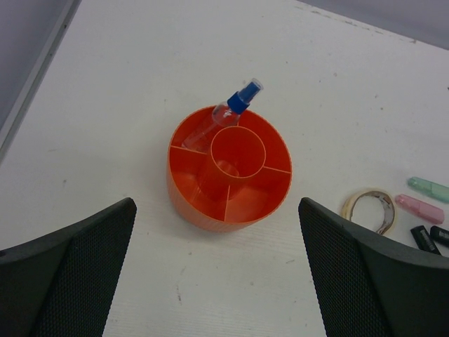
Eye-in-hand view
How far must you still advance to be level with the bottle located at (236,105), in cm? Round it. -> 18 cm.
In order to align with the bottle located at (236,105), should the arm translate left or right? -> Right.
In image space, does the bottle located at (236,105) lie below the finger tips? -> No.
